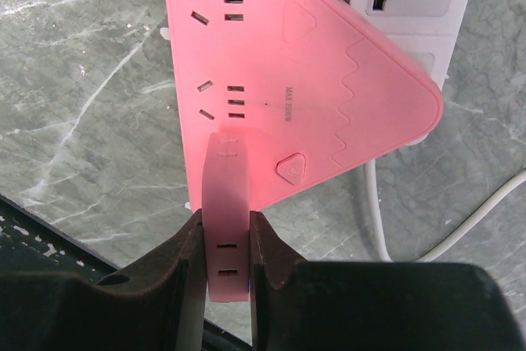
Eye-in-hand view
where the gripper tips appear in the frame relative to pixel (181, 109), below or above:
below
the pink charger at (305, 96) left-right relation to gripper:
right
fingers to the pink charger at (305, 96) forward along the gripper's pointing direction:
4 centimeters
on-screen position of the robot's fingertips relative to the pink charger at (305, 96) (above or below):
below
